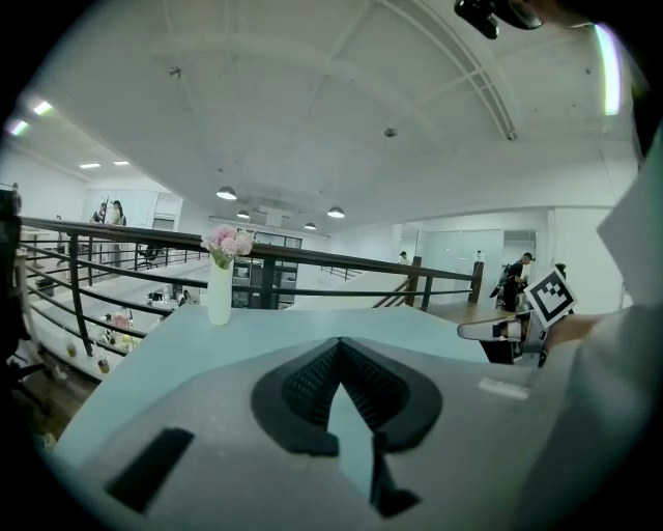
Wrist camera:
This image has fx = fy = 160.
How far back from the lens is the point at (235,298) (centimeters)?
Roughly 710.6 cm.
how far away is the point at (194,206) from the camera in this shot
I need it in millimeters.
I'd estimate 4383 mm.
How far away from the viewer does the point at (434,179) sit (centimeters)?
293.7 cm from the camera.
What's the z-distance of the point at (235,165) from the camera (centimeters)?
Somewhere near 365.1 cm.
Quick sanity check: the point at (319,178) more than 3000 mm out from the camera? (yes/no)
yes
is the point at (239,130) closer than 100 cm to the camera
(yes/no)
no
